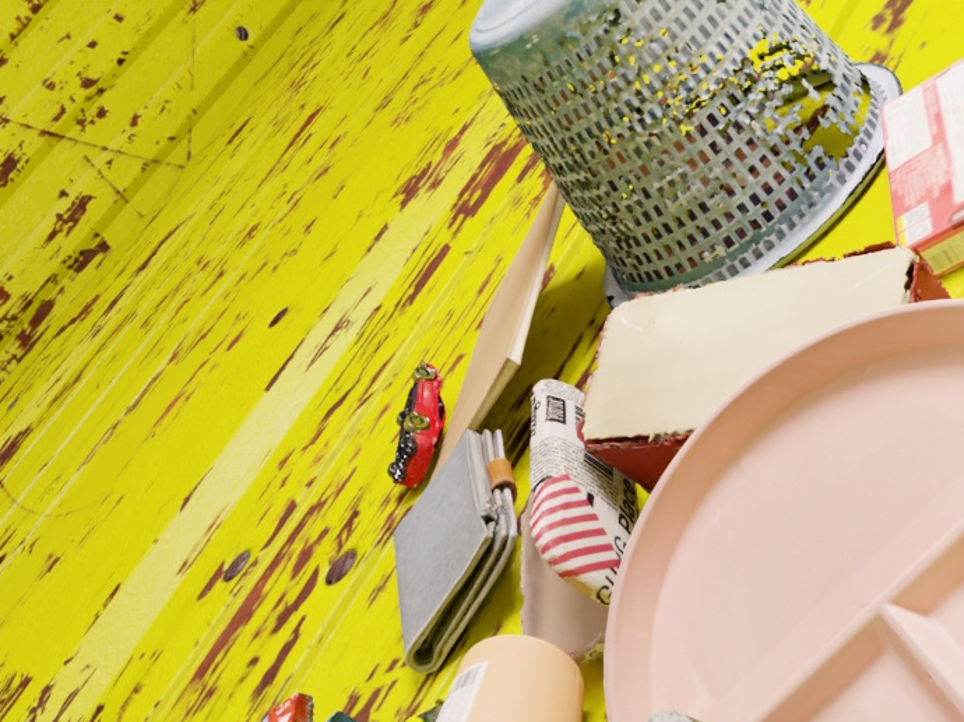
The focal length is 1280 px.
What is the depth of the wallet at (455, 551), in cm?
73.6
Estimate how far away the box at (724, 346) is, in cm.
57.7
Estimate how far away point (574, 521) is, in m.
0.601
